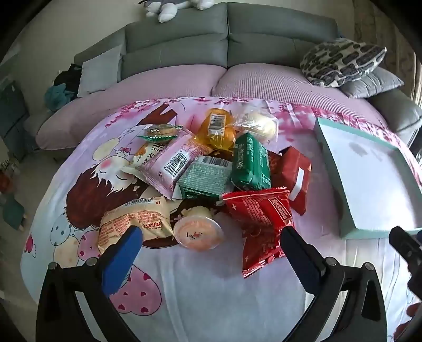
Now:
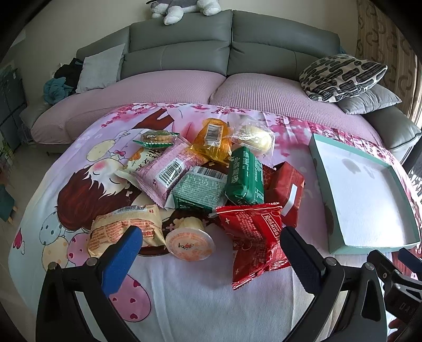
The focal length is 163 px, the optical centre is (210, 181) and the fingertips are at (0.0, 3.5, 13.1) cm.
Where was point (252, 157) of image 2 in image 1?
[256, 143]
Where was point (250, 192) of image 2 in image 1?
[256, 177]
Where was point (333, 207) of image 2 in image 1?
[341, 190]
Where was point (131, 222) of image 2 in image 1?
[139, 215]
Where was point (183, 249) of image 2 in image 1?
[192, 238]
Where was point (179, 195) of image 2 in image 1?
[185, 185]
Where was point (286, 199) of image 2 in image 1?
[293, 183]
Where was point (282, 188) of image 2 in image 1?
[289, 172]
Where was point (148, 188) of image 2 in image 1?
[155, 181]
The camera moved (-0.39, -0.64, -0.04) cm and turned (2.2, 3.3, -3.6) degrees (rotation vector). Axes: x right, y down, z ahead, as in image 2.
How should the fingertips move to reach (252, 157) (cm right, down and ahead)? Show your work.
Match in image 1: (256, 143)
Lens distortion: small
With the camera's turn undone = (256, 143) rotated by (-2.2, -3.3, 3.6) degrees = (248, 153)
Disparity in x = 248 - 252 = -4 px, too small to triangulate
Estimated depth ≈ 19.5 cm
Right of the camera ≈ 5.2 cm
Down from the camera ≈ -2.9 cm
Offset = (right, down, depth) - fingertips = (5.2, -2.9, 19.5) - (0.0, 3.5, 13.1) = (5.2, -6.4, 6.4) cm
Between the fingers? no
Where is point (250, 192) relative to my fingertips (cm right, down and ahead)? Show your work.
Match in image 1: (256, 177)
Lens distortion: small
With the camera's turn undone = (256, 177) rotated by (-2.2, -3.3, 3.6) degrees = (246, 186)
Disparity in y = 186 - 192 = -6 px, too small to triangulate
Estimated depth ≈ 16.3 cm
Right of the camera = (x - centre x) × depth / focal length = (250 - 210) × 16.3 / 163 = 4.0 cm
Down from the camera = (y - centre y) × depth / focal length = (192 - 181) × 16.3 / 163 = 1.1 cm
Offset = (right, down, depth) - fingertips = (4.0, 1.1, 16.3) - (0.0, 3.5, 13.1) = (4.0, -2.4, 3.2) cm
Between the fingers? no
